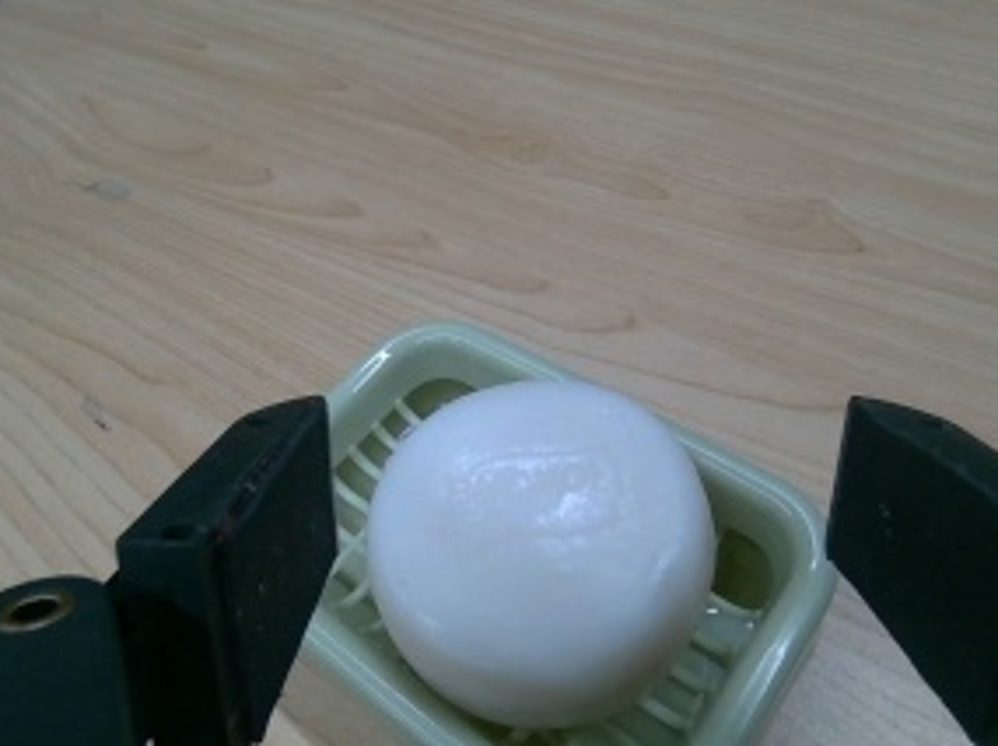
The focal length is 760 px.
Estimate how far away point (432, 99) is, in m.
0.321
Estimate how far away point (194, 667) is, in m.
0.068
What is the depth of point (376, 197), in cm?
28.6
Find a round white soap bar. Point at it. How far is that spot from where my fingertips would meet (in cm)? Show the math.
Where the fingertips would meet: pixel (580, 464), depth ≈ 11.2 cm
Round white soap bar: pixel (541, 520), depth ≈ 13.7 cm
Forward = object depth - fingertip depth = 13.7 - 11.2 = 2.5 cm
Right of the fingertips ≈ -0.5 cm
Down from the fingertips ≈ 1.1 cm
Distance = √(forward² + right² + down²) = √(2.5² + (-0.5)² + 1.1²) = 2.8 cm
